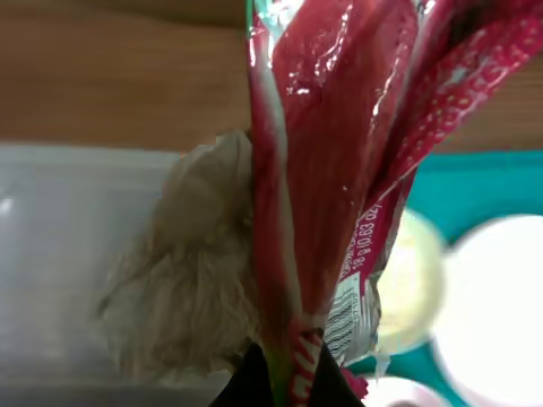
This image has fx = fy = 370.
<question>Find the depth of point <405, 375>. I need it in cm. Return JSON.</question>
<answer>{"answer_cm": 33.0}</answer>
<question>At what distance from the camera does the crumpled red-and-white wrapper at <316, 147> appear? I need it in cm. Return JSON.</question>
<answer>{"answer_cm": 8.1}</answer>
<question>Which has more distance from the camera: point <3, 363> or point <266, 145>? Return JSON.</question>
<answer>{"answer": "point <3, 363>"}</answer>
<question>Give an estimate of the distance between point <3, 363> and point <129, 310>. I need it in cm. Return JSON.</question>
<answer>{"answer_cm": 12.9}</answer>
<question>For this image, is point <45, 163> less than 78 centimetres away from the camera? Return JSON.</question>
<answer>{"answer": true}</answer>
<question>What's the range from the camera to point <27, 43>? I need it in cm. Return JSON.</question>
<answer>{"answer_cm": 37.4}</answer>
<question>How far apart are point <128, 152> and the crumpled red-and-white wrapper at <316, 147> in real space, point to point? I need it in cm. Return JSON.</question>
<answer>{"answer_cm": 31.3}</answer>
